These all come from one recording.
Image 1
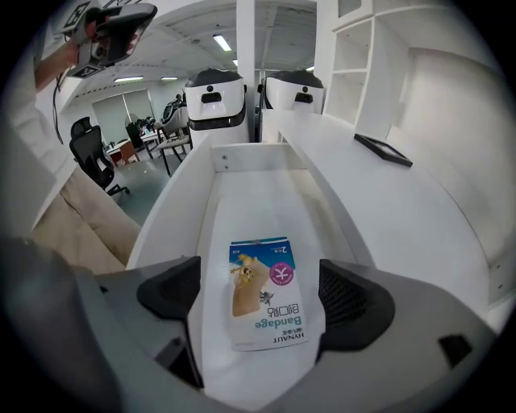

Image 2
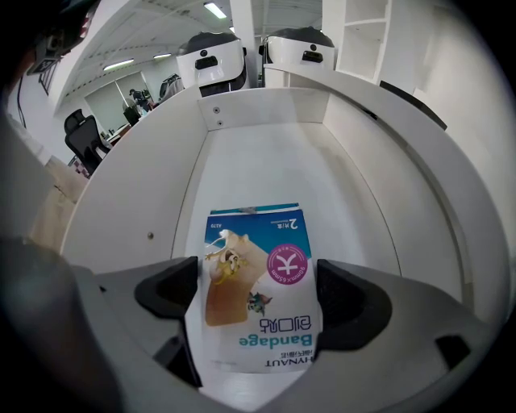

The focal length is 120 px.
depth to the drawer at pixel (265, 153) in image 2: 19.4 cm
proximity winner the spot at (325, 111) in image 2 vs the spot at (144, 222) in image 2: the spot at (144, 222) in image 2
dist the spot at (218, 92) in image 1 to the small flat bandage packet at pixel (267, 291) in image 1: 120.1 cm
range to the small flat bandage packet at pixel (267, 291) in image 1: 13.2 cm
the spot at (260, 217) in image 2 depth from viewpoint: 10.2 cm
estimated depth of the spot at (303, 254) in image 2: 8.7 cm
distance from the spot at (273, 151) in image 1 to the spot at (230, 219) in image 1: 21.7 cm
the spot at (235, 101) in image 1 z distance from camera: 83.4 cm
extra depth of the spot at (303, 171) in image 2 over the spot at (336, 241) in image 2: 5.5 cm
